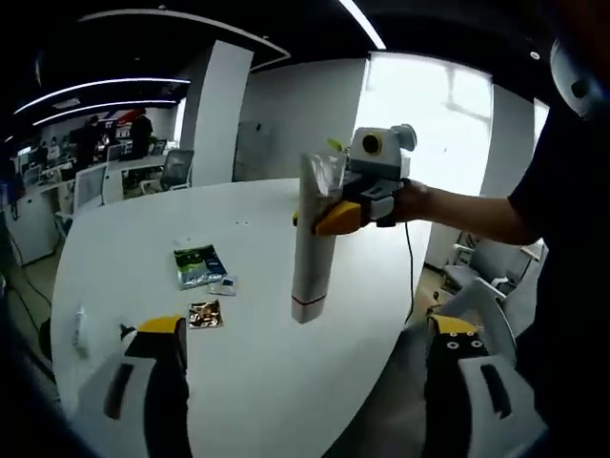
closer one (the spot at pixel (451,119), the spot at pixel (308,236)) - the spot at pixel (308,236)
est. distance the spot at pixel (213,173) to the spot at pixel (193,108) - 1.1 metres
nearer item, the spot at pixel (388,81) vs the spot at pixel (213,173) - the spot at pixel (388,81)
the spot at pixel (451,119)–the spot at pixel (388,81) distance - 0.9 metres
